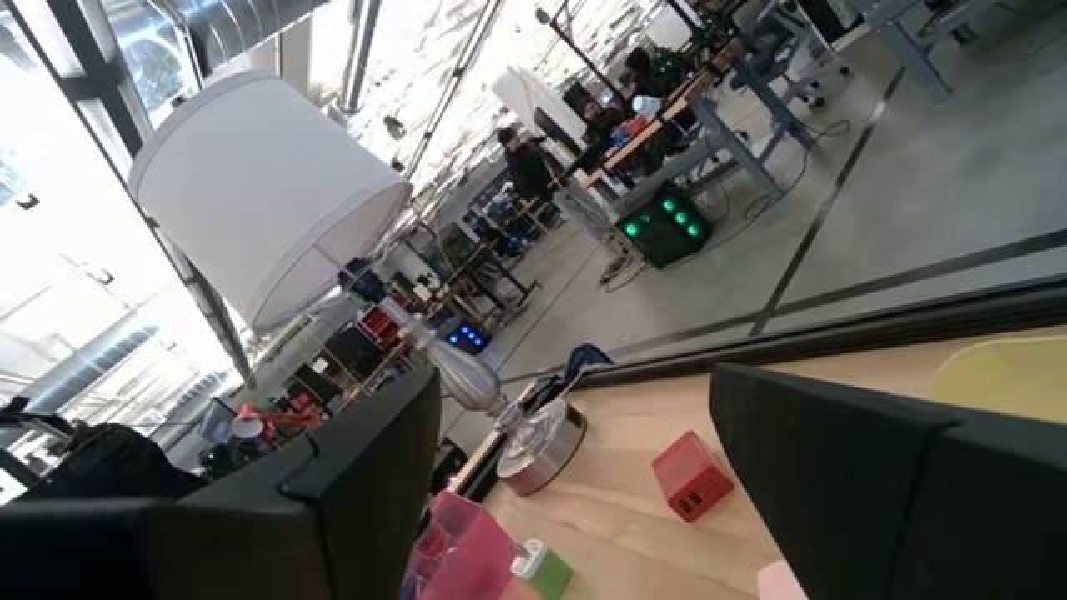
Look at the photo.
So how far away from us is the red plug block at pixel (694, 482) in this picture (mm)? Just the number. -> 393
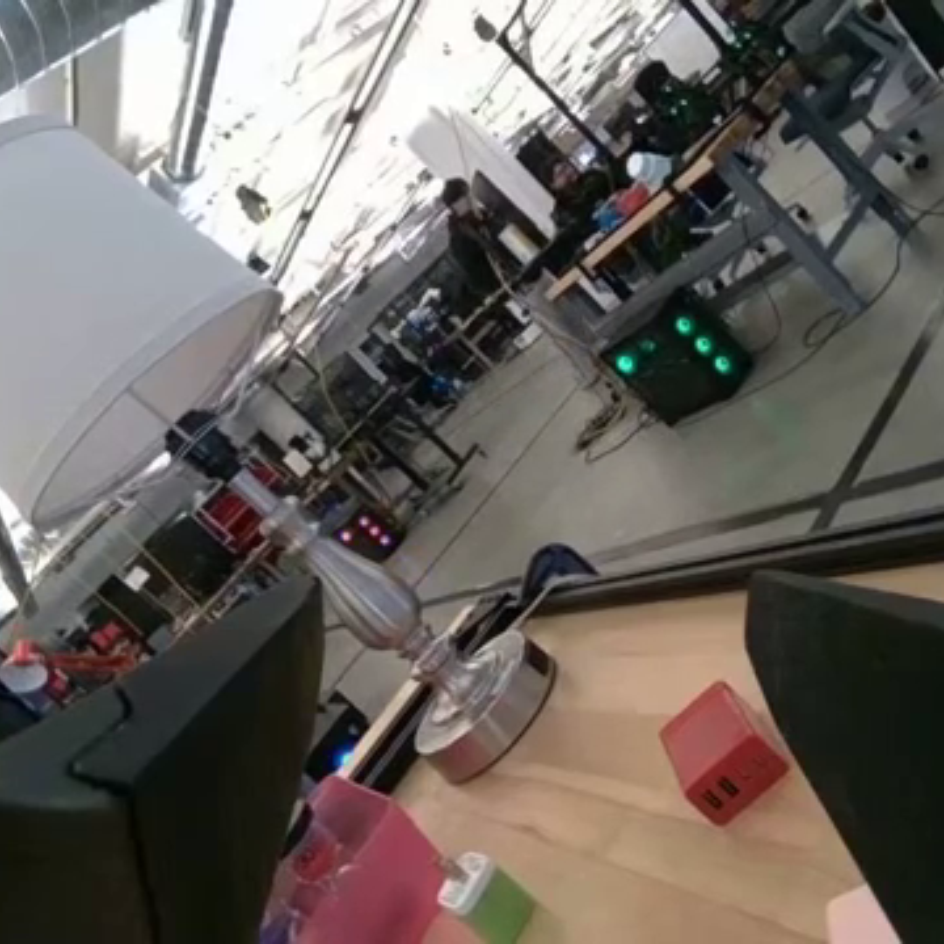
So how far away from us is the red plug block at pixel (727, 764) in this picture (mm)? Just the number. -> 392
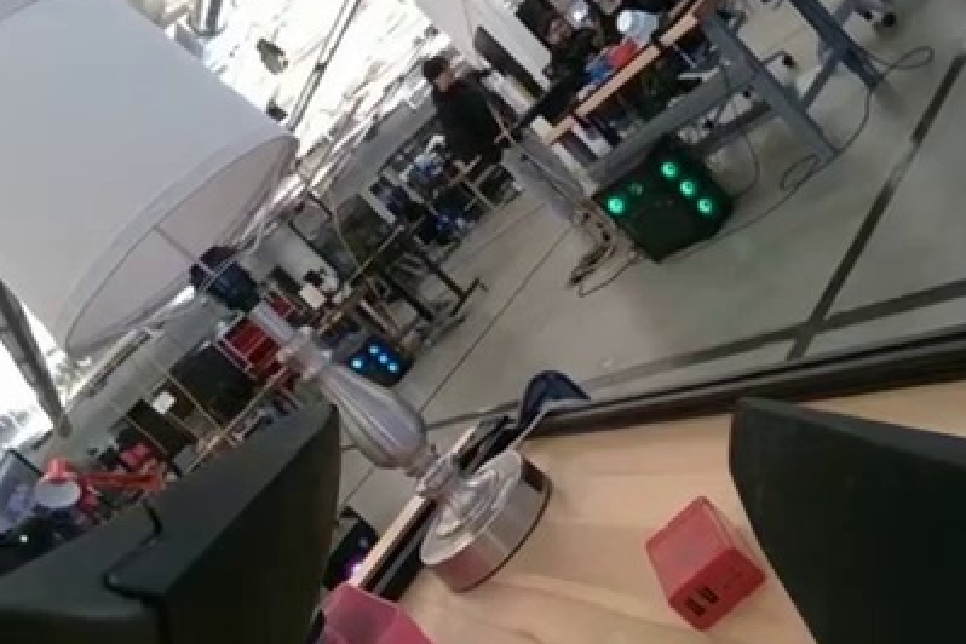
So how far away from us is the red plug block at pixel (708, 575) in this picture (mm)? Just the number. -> 393
